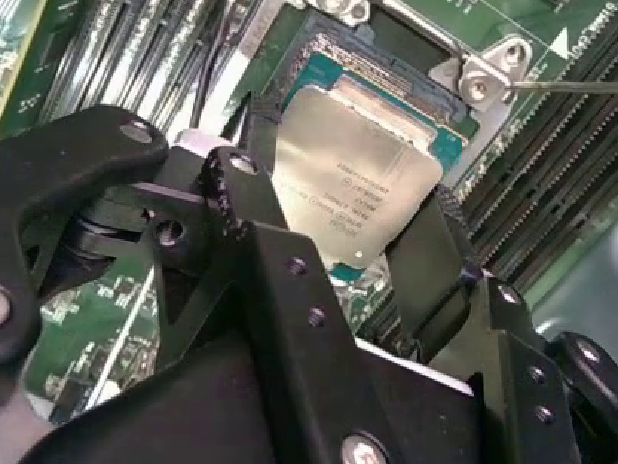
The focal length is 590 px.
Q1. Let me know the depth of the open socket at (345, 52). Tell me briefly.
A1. Around 6.1 inches.

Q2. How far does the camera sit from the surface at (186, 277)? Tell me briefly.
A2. 4.4 inches from the camera.

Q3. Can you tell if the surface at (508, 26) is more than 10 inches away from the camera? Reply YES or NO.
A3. NO

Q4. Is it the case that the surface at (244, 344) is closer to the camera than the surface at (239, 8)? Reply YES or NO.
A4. YES

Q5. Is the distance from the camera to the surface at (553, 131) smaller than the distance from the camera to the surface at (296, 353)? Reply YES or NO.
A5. NO

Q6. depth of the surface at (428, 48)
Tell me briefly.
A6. I'd estimate 6.2 inches.

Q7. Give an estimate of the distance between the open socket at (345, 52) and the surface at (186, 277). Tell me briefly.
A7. Roughly 3.1 inches.

